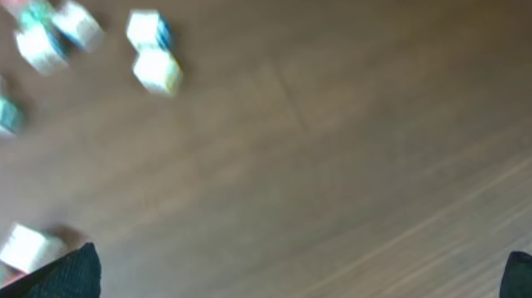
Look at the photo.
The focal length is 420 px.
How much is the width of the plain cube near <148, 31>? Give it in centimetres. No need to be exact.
approx. 4 centimetres
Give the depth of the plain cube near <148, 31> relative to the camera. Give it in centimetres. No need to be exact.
approx. 43 centimetres
